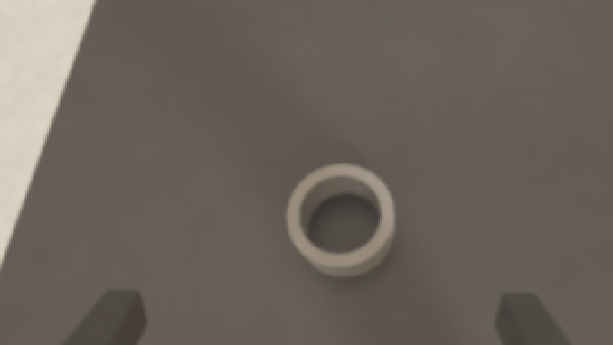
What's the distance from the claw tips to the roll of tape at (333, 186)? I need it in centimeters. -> 33.8 cm
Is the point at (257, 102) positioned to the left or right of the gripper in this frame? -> Left
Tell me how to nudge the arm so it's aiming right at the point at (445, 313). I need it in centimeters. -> Right: 10.4 cm and down: 21.7 cm
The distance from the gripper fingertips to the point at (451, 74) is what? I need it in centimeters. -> 44.4 cm
